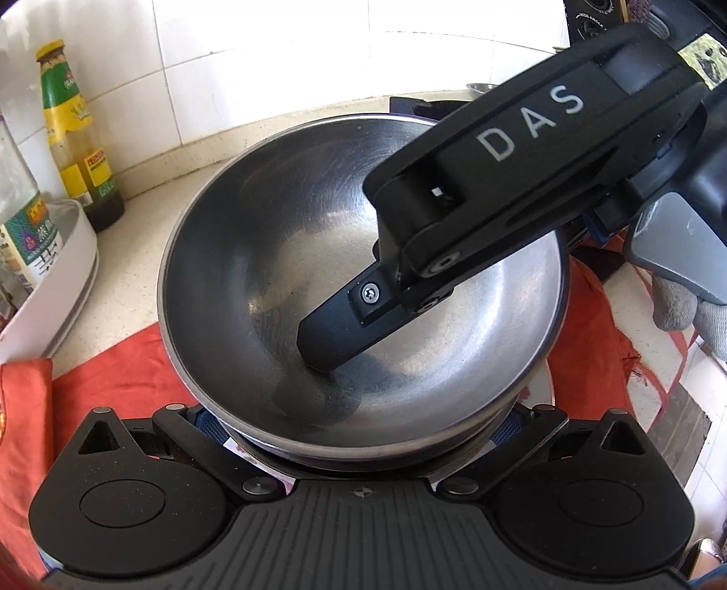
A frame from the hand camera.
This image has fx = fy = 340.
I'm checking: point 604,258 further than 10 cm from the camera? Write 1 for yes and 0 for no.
1
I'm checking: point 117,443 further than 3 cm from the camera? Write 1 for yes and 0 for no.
1
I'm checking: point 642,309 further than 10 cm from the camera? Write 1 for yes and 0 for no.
1
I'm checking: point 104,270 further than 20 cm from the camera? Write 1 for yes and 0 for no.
1
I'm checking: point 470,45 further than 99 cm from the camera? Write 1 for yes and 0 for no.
0
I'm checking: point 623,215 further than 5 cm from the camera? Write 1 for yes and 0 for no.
1
